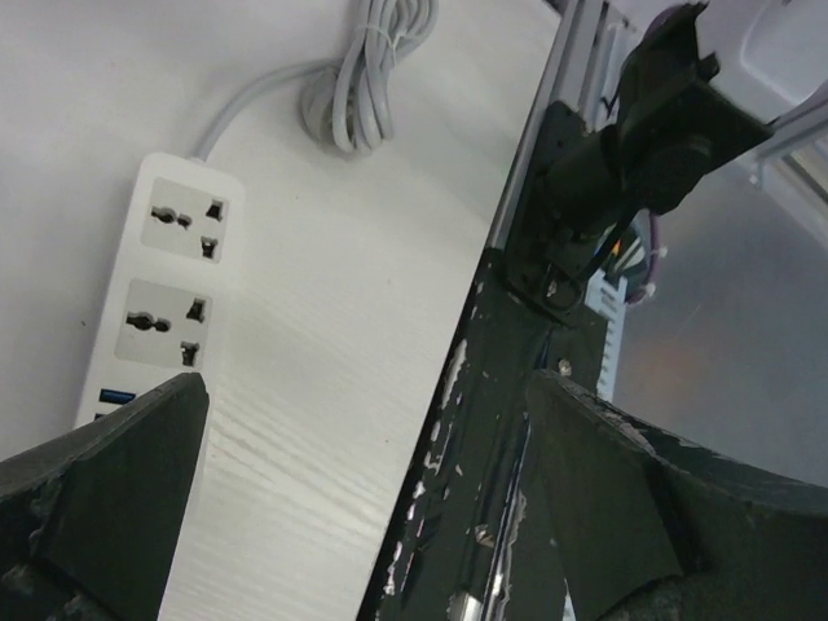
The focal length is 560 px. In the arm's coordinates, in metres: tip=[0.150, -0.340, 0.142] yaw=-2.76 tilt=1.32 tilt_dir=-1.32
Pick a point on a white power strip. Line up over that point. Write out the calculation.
White power strip: at (176, 264)
Going straight down, the gripper lands at: (235, 454)
Error right in the image ~ -0.042 m
Error up in the image ~ 0.071 m
Image right, in the arm's axes = (cos(yaw), sin(yaw)) = (cos(-2.76), sin(-2.76)) = (-0.928, -0.372)
Image up, in the arm's axes = (-sin(yaw), cos(yaw)) = (0.372, -0.928)
Move = error right * image right + error up * image up = -0.042 * (-0.928, -0.372) + 0.071 * (0.372, -0.928) = (0.065, -0.050) m
Goal = tip + move = (0.150, -0.340) + (0.065, -0.050) = (0.215, -0.390) m
Length of the move = sqrt(0.065**2 + (-0.050)**2) = 0.082 m
Lined up before moving (within 0.02 m)? 0.082 >= 0.02, so no
